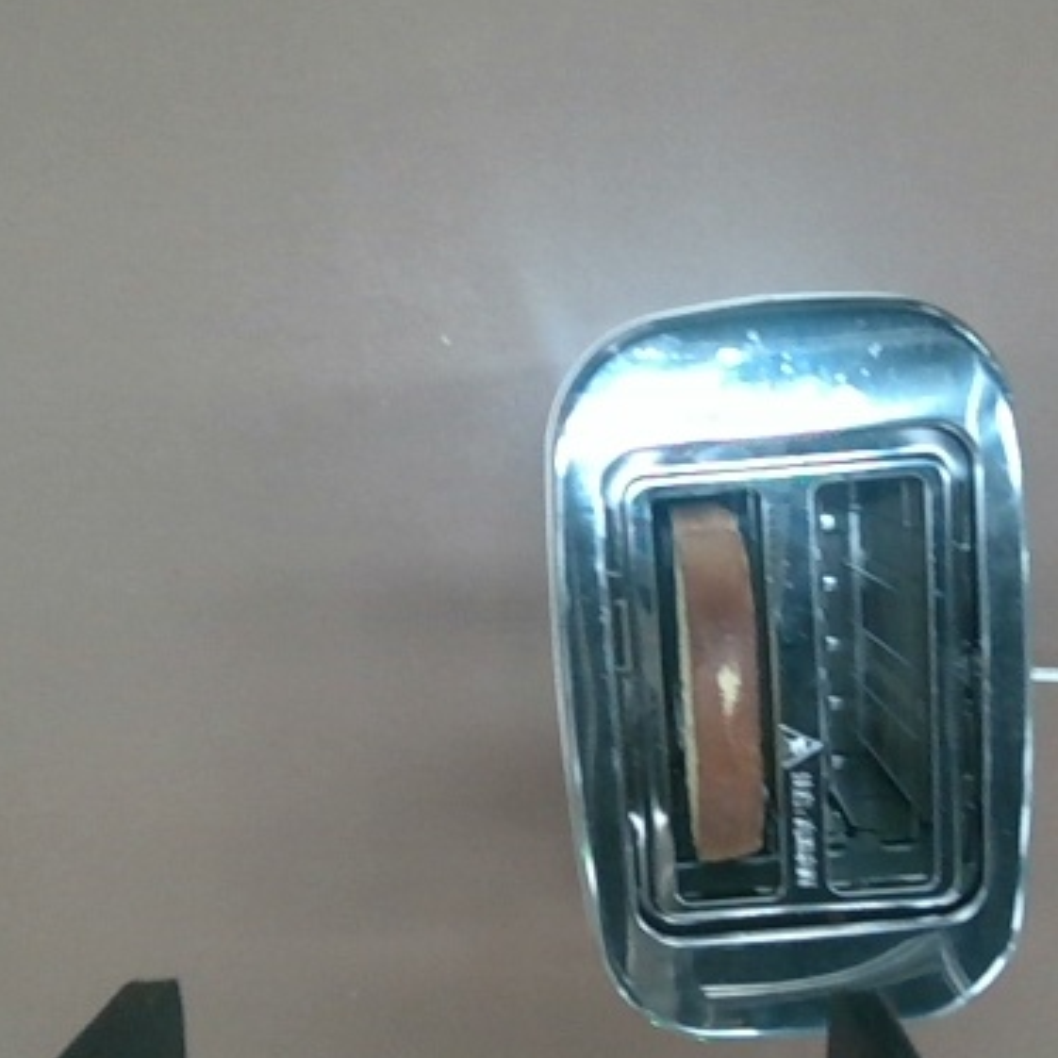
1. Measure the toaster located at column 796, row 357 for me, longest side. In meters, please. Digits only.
0.246
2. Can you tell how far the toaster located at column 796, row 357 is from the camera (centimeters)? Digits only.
34.3
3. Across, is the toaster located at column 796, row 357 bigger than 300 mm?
No
